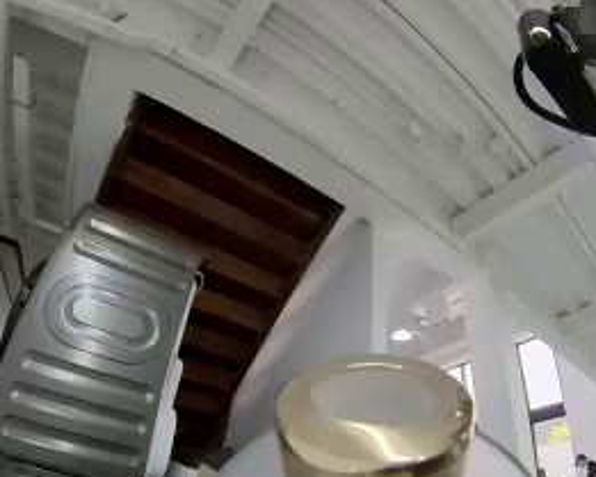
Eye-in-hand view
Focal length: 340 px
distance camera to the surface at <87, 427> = 0.82 m
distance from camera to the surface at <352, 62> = 1.66 m
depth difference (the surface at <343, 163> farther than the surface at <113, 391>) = 0.88 m
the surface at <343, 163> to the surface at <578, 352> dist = 3.61 m
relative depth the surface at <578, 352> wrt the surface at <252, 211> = 0.86 m
